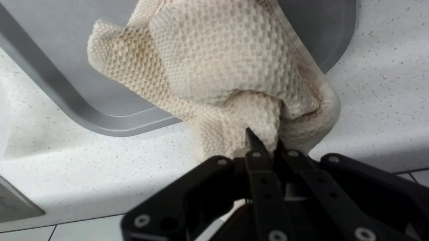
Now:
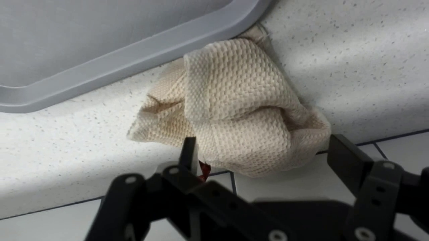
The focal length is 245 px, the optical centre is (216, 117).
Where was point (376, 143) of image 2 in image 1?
[411, 173]
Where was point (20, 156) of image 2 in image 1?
[102, 170]
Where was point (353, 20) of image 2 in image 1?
[399, 73]
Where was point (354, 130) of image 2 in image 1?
[392, 160]
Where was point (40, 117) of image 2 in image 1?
[128, 139]
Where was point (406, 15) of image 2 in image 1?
out of view
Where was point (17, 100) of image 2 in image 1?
[120, 126]
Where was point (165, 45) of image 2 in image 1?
hidden
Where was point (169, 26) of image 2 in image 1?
hidden
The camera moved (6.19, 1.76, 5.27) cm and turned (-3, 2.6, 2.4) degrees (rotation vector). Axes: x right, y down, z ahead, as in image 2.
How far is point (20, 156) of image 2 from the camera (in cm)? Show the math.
In image 1: (102, 170)
Lens distortion: small
Corrected for the turn = (102, 170) rotated by (3, -2.6, -2.4) degrees = (92, 163)
Disparity in x = 92 - 20 = 72 px
Pixels from centre = 92 - 216 = -124 px
Depth = (focal length * move right - pixels from centre * move ahead) / disparity = (245 * 6.19 - (-124) * 5.27) / 72 = (1516.55 - (-653.48)) / 72 = 2170.03 / 72 = 30.1 cm
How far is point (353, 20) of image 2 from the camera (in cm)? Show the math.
In image 1: (399, 73)
Lens distortion: small
Corrected for the turn = (399, 73) rotated by (3, -2.6, -2.4) degrees = (382, 54)
Disparity in y = 54 - 20 = 34 px
Pixels from centre = 54 - 117 = -63 px
Depth = (focal length * move down - pixels from centre * move ahead) / disparity = (245 * 1.76 - (-63) * 5.27) / 34 = (431.2 - (-332.01)) / 34 = 763.21 / 34 = 22.4 cm
